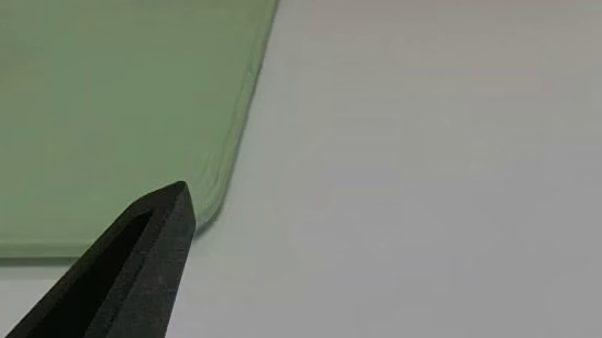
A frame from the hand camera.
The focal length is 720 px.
1. What is the direct line distance between the spot at (428, 48) and the spot at (198, 290), in mm?
188mm
2. What depth would a depth sensor at the camera report for the spot at (156, 141), in mm?
330mm
3. Is it more than 200mm from the camera to the spot at (198, 290)?
Yes
4. Need to know the nearer one: the spot at (428, 48) or the spot at (338, 251).
The spot at (338, 251)
5. Does the spot at (244, 317) sit beyond the 500mm mark from the camera?
No
